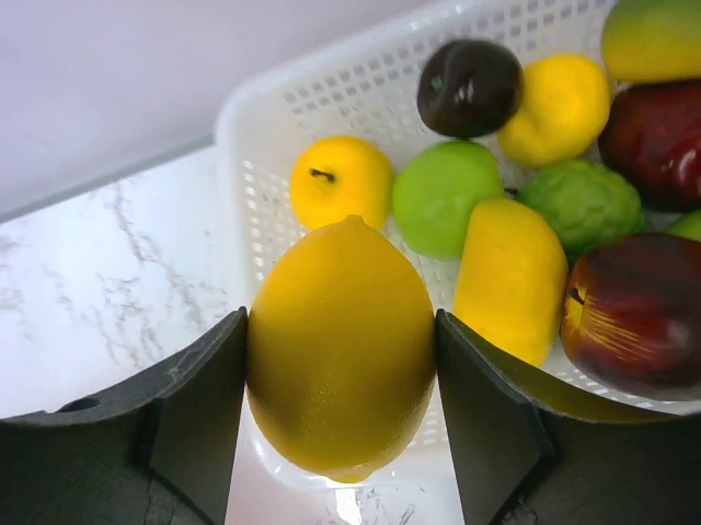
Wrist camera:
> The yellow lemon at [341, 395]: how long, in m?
0.083 meters
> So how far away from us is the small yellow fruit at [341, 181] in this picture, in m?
0.292 meters
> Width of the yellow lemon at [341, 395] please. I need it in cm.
5.7 centimeters
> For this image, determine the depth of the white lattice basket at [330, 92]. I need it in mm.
296 millimeters
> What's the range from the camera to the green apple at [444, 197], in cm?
26.0 centimeters
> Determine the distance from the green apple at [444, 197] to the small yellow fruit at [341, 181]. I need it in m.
0.073 meters
